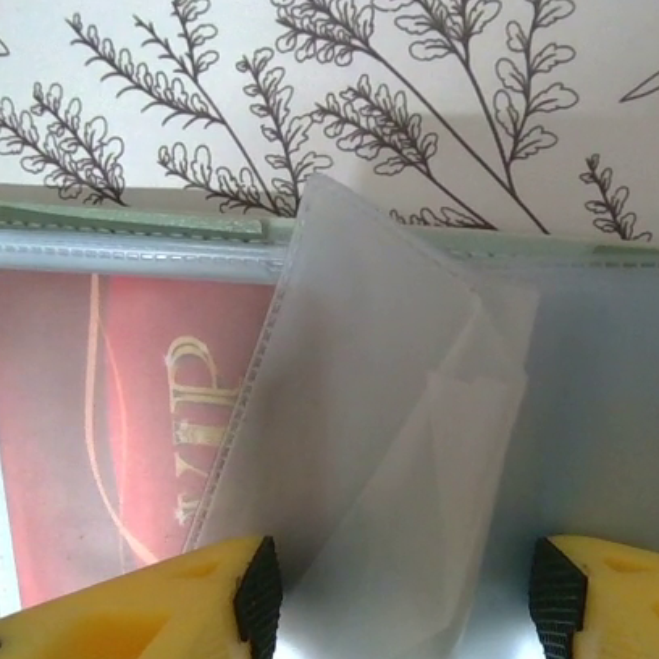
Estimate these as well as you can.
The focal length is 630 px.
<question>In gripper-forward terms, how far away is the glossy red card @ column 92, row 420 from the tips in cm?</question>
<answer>1.4 cm.</answer>
